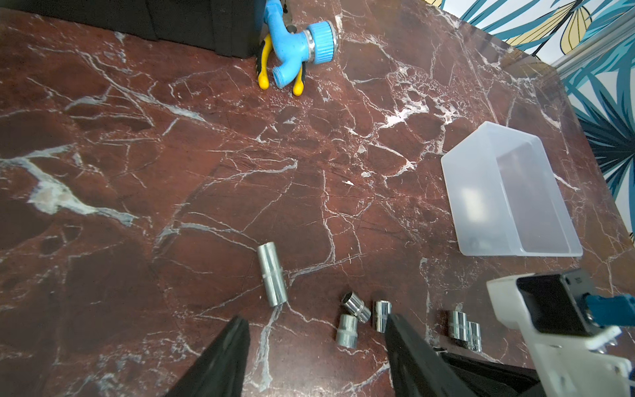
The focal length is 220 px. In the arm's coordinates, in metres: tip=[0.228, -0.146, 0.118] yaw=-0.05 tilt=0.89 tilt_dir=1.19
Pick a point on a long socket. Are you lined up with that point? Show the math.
Long socket: pixel (272, 275)
Going straight down, the gripper lands at: (271, 306)
Gap right in the image ≈ 0.000 m
Gap up in the image ≈ 0.022 m
Image right, in the arm's axes = (cos(yaw), sin(yaw)) = (cos(-0.05), sin(-0.05)) = (0.999, -0.050)
Image up, in the arm's axes = (-sin(yaw), cos(yaw)) = (0.050, 0.999)
Move = gap right × image right + gap up × image up = 0.000 × (0.999, -0.050) + 0.022 × (0.050, 0.999) = (0.001, 0.022) m
Goal = tip + move = (0.228, -0.146) + (0.001, 0.022) = (0.229, -0.124) m
Distance to move = √(0.001² + 0.022²) = 0.022 m
Lined up (within 0.02 m)? 0.022 ≥ 0.02, so no
